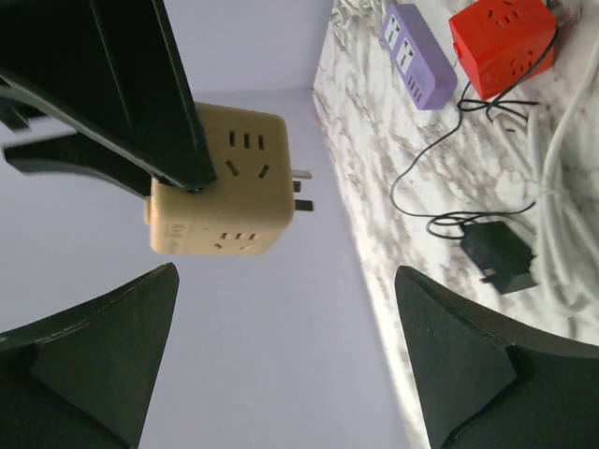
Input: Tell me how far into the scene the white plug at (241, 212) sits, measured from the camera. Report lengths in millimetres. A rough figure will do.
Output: 148 mm.
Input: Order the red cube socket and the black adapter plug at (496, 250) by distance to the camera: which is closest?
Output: The red cube socket.
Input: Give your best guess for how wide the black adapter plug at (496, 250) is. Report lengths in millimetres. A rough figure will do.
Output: 50 mm.
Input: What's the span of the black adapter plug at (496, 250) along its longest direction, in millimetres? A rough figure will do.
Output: 75 mm.
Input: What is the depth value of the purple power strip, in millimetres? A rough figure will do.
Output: 437 mm.
